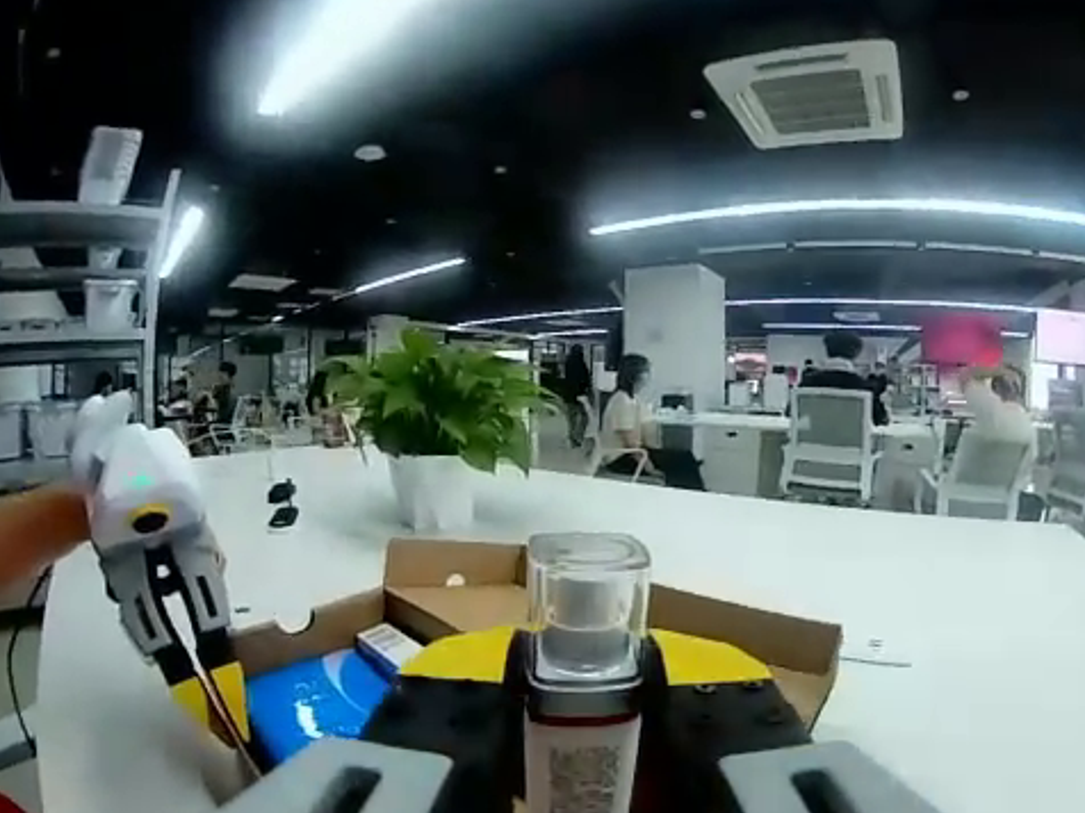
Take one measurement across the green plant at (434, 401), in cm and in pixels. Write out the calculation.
Real size ≈ 17.7 cm
Endpoints: (419, 453), (452, 346)
Apparent size = sqrt((452 - 419)^2 + (453 - 346)^2) = 112 px
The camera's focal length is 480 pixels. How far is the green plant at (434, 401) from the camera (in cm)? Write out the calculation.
Distance = focal length * real size / apparent size = 480 * 17.7 / 112 = 75.9 cm
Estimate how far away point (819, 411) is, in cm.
223.9
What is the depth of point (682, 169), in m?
2.943
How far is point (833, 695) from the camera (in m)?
0.304
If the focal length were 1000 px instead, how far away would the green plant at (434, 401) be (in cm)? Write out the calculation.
Distance = focal length * real size / apparent size = 1000 * 17.7 / 112 = 158.0 cm
